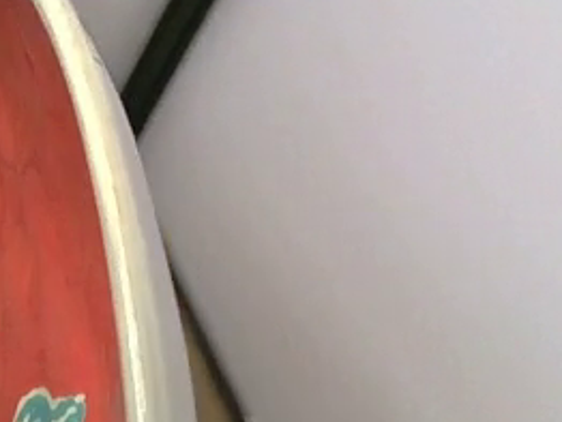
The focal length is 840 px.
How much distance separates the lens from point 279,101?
2.122ft

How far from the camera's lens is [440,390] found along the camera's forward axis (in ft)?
1.731

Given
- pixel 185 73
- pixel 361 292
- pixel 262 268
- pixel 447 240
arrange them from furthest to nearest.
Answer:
pixel 185 73 > pixel 262 268 > pixel 361 292 > pixel 447 240

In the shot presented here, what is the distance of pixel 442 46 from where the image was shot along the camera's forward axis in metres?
0.541

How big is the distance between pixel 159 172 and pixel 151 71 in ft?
0.301

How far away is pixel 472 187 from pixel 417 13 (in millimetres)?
121

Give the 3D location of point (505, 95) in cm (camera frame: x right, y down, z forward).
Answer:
(12.8, -6.7, 50.7)

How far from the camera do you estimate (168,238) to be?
74.6cm

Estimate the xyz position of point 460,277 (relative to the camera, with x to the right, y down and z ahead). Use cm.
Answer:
(10.6, 4.0, 52.3)

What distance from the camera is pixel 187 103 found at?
0.734 metres

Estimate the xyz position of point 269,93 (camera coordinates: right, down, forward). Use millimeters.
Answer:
(-11, -91, 658)

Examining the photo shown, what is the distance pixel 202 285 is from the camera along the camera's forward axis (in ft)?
2.312

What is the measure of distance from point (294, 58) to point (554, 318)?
27.2 centimetres

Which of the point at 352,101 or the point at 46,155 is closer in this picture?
the point at 46,155

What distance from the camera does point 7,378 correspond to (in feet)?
0.610

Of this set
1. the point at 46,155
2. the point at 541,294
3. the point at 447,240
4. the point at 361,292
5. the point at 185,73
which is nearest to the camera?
the point at 46,155

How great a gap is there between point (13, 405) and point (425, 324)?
1.275ft

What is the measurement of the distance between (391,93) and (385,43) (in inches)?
1.37

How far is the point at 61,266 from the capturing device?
0.542ft

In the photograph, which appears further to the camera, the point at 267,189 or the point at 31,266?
the point at 267,189

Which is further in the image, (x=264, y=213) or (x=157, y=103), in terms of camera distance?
(x=157, y=103)

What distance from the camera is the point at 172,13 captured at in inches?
28.37

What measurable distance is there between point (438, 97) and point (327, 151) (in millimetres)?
98
